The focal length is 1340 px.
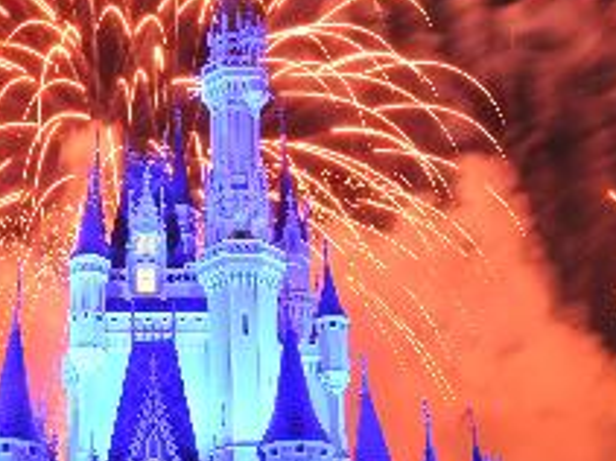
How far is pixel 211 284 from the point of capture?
70.0 m

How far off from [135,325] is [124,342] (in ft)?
3.69

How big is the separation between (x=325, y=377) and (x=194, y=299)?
9849 mm

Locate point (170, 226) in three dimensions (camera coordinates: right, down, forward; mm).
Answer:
(-8121, -242, 78517)

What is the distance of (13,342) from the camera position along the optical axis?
63212 mm

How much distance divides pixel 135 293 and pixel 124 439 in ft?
46.2

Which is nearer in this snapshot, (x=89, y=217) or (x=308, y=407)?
(x=308, y=407)

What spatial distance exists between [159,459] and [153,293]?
600 inches

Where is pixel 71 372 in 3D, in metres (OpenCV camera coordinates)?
(-12.57, 7.54, 70.03)

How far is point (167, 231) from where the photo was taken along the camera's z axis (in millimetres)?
77553

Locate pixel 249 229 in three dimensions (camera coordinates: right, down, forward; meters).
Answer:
(-3.12, -0.05, 70.54)

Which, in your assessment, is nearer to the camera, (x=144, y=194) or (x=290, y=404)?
(x=290, y=404)

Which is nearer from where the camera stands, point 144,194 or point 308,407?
point 308,407

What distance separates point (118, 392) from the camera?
227 feet

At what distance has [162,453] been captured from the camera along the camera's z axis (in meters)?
60.1

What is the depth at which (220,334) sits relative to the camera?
225ft

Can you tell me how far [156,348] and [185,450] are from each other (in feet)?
20.8

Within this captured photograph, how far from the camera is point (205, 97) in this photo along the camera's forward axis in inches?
2975

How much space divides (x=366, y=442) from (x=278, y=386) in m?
15.9

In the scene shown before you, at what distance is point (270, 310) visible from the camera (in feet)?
229

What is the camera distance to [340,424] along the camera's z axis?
75557mm
